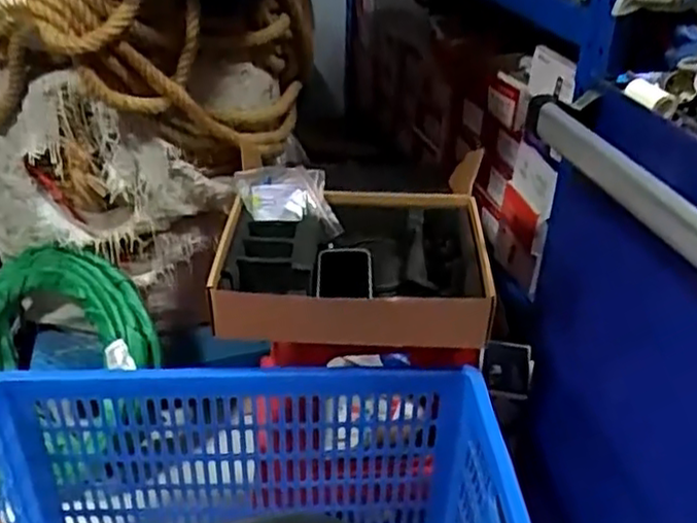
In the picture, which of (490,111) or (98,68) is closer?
(98,68)

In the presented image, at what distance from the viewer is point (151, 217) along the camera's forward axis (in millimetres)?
1279

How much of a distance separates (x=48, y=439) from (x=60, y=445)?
0.062 ft

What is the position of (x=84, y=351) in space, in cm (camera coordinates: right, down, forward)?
(-50.4, 17.2, 137.5)

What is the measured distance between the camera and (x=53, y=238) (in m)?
1.289

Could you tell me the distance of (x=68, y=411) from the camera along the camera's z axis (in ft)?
3.343

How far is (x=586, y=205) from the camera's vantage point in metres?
1.088

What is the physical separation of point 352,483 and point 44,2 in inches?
33.61

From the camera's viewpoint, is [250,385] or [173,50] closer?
[250,385]

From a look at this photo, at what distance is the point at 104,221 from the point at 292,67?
0.462 meters

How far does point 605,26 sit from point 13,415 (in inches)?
41.39

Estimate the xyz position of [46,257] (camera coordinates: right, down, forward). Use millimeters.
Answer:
(-555, -7, 1320)

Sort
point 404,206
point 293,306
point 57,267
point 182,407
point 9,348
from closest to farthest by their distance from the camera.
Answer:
point 293,306, point 182,407, point 404,206, point 57,267, point 9,348

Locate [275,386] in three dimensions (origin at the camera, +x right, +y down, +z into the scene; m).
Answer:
(-0.102, 0.175, 1.009)

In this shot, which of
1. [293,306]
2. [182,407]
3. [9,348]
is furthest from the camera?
[9,348]

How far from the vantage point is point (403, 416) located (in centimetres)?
106.7

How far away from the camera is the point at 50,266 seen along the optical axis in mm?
1302

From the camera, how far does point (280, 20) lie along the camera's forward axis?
1.256m

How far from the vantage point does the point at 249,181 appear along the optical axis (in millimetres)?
1101

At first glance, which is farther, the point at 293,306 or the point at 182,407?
the point at 182,407

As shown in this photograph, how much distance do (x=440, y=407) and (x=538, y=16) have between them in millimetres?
843

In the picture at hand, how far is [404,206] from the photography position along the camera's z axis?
1121 millimetres

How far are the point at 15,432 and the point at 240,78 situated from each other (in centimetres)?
71.3
